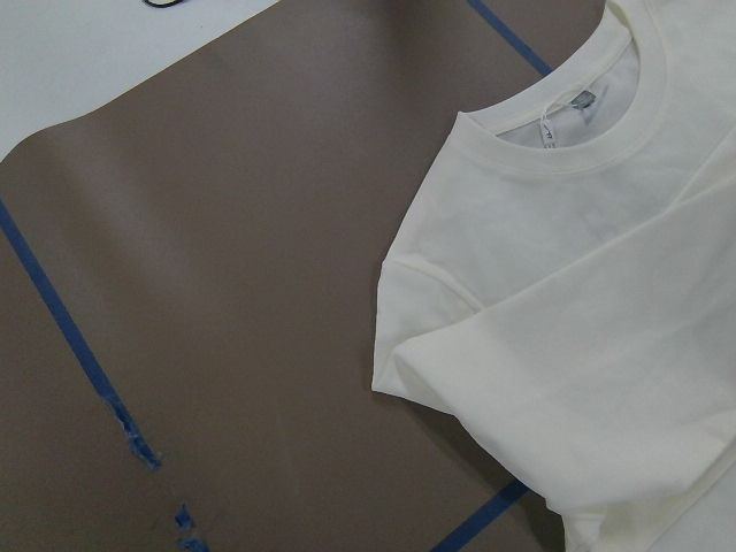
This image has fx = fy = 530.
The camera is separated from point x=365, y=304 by 37 cm.
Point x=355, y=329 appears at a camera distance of 36 cm.
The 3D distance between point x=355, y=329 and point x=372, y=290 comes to 3 cm.
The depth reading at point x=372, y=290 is 37 cm.
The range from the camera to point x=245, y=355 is 36 cm.
